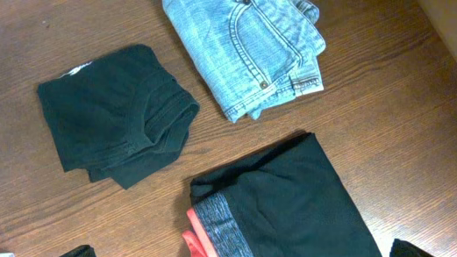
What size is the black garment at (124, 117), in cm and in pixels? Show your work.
Actual size ≈ 16.5 cm
Endpoints: (56, 146), (186, 92)
Size in the image = √((186 − 56)² + (146 − 92)²) = 141 px
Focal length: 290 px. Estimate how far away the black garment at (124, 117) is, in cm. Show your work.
Distance = focal length × actual size / size in the image = 290 × 16.5 / 141 = 33.9 cm
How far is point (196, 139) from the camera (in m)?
0.366
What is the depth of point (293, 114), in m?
0.378
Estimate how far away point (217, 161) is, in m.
0.363
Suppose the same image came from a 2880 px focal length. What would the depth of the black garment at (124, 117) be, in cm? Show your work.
Distance = focal length × actual size / size in the image = 2880 × 16.5 / 141 = 337.0 cm
